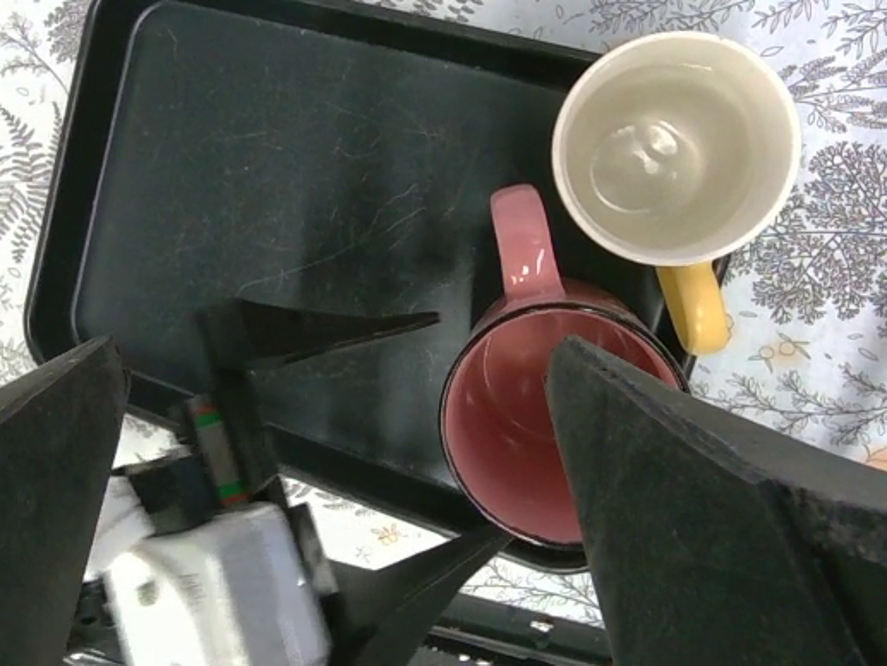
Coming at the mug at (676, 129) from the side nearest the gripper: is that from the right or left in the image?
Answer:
left
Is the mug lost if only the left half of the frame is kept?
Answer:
yes
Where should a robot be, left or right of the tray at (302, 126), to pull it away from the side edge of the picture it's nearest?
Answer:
right
